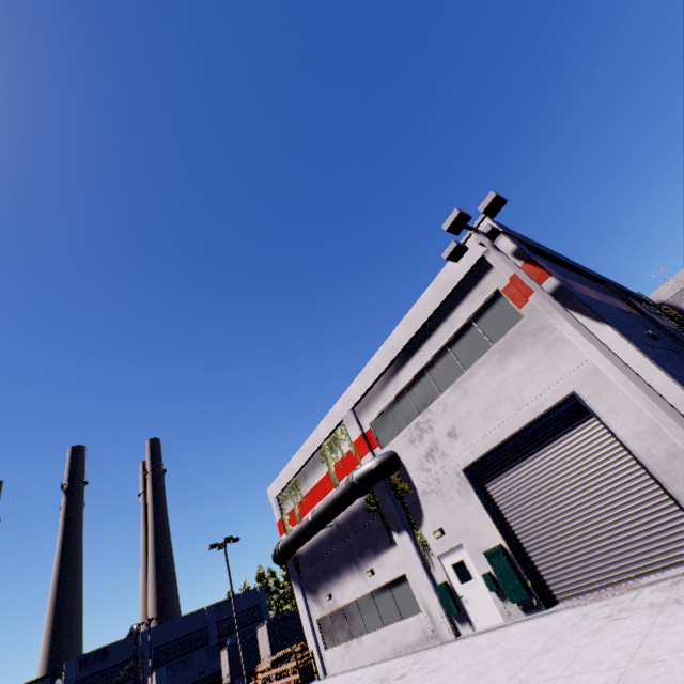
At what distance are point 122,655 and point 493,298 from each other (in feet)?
199

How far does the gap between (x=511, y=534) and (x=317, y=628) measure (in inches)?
582

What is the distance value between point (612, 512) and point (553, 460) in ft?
6.11

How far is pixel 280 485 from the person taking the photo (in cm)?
2397

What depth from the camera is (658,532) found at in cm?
879

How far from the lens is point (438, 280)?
556 inches

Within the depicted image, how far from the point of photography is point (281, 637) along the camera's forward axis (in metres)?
29.3

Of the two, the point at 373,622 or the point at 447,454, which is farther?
the point at 373,622

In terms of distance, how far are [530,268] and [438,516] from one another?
1003cm

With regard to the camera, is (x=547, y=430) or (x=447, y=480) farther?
(x=447, y=480)

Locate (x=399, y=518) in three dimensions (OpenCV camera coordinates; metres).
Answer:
(2.53, 7.83, 15.13)

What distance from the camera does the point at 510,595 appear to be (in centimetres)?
1116

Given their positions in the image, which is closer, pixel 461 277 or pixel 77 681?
pixel 461 277

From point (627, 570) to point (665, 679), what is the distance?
20.0 ft

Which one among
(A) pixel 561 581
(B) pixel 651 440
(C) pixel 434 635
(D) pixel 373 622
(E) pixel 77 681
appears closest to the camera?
(B) pixel 651 440

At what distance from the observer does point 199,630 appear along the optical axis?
47906 millimetres

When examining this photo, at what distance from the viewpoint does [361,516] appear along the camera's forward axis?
17406 millimetres

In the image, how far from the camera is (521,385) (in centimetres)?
1148

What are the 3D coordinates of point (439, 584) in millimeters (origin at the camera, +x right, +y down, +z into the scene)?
(3809, 9428, 13320)

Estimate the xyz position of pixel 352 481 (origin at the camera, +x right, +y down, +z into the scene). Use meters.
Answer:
(0.48, 6.56, 16.08)

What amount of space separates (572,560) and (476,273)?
9.78 m

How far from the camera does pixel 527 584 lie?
35.9 ft

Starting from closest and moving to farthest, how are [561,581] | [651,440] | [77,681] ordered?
[651,440] → [561,581] → [77,681]
